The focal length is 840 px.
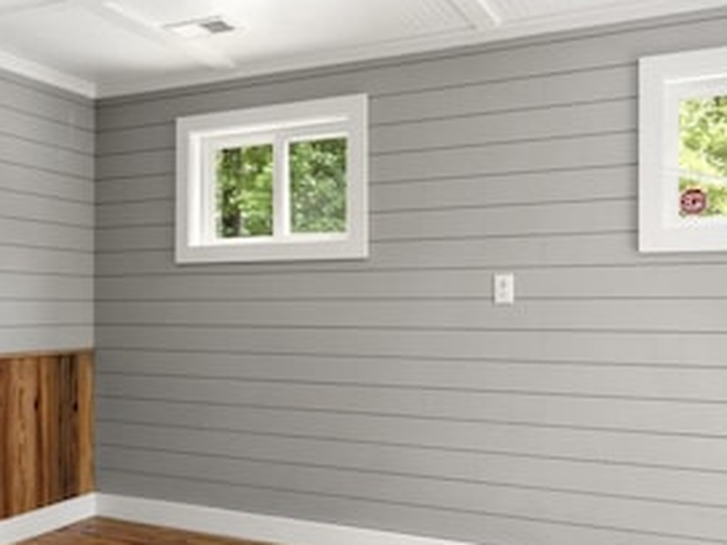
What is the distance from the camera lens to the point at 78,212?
471cm

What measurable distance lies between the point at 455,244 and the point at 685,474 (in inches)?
54.2

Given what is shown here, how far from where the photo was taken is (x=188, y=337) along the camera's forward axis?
15.0ft

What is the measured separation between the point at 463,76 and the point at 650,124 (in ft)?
2.79

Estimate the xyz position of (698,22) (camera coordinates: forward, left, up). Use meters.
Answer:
(3.74, -1.35, 1.02)

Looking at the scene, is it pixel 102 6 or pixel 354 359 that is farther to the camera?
pixel 354 359

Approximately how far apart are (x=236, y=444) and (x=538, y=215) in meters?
1.94

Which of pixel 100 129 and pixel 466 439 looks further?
pixel 100 129

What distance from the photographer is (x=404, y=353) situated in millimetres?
4128

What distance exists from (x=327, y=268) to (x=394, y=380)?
2.16 ft

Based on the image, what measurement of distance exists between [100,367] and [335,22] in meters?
2.37

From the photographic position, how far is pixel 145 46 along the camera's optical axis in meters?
4.10

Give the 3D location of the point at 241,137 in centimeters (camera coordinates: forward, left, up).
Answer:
(461, 68, 74)

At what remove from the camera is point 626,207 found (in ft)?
12.5

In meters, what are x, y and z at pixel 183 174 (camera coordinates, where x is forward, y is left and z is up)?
(4.59, 1.01, 0.54)

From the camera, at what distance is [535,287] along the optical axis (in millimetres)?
3924

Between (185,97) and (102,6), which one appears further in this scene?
(185,97)

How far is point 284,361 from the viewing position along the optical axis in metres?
4.36

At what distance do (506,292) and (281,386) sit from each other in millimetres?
1242

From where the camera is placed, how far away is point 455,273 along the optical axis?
405cm

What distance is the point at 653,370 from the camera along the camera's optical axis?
3738 millimetres
